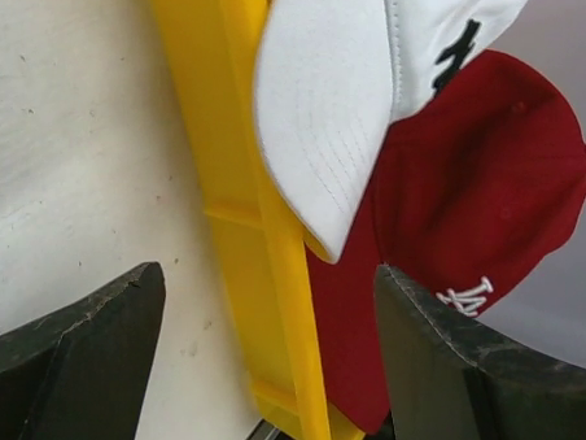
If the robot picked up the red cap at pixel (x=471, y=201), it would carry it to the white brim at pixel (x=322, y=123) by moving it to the left in the frame.
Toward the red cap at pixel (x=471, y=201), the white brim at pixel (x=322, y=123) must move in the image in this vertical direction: down.
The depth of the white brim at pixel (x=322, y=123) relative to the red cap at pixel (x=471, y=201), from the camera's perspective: closer.
